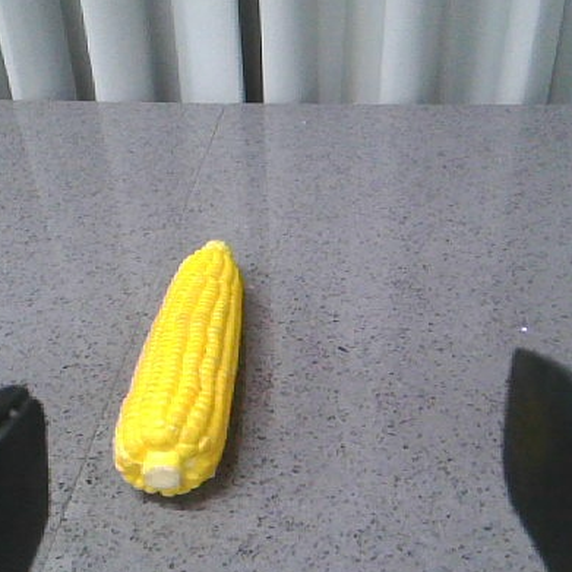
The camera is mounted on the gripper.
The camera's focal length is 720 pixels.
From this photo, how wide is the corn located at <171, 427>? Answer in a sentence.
The width across the corn located at <171, 427> works out to 4.7 centimeters.
